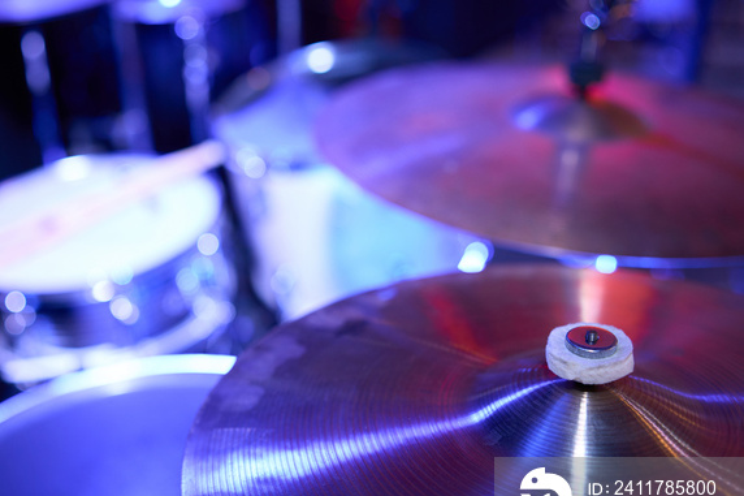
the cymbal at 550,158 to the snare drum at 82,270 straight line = 53.7 cm
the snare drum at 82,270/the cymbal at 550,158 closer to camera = the cymbal
